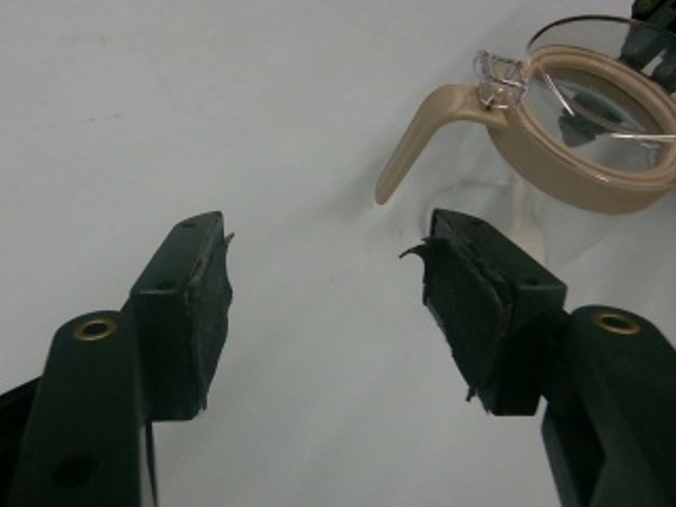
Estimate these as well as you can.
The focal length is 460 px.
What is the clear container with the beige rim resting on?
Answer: It is resting on a plain white surface.
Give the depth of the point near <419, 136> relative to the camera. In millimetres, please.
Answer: 208
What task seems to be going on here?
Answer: A gripper seems to be handling a clear container with a hinged glass lid, perhaps to open or close it, though the exact task isn't certain.
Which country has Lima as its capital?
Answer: Peru has Lima as its capital.
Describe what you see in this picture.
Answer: Two dark gripper fingers with worn pads are spread apart over a white surface, with a clear container that has a beige rim, curved arm and wire clasp at the upper right.
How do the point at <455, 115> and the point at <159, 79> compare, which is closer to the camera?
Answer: point at <455, 115>
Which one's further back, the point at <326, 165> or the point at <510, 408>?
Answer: point at <326, 165>
